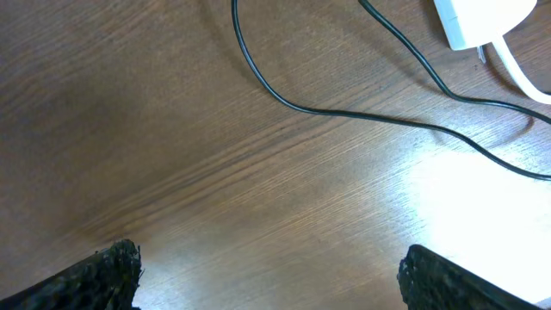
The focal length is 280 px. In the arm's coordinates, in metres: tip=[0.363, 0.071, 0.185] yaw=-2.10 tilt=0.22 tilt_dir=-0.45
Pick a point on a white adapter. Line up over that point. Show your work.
White adapter: at (477, 20)
Spot straight below the gripper: (277, 148)
Error right in the image ≈ 0.166 m
Error up in the image ≈ 0.116 m
Image right, in the arm's axes = (cos(yaw), sin(yaw)) = (cos(-2.10), sin(-2.10)) = (-0.505, -0.863)
Image up, in the arm's axes = (-sin(yaw), cos(yaw)) = (0.863, -0.505)
Move = error right × image right + error up × image up = 0.166 × (-0.505, -0.863) + 0.116 × (0.863, -0.505) = (0.016, -0.202) m
New position = tip + move = (0.363, 0.071) + (0.016, -0.202) = (0.379, -0.131) m
Distance to move = √(0.016² + (-0.202)²) = 0.203 m
Lined up to begin with (within 0.02 m)? 0.203 ≥ 0.02, so no
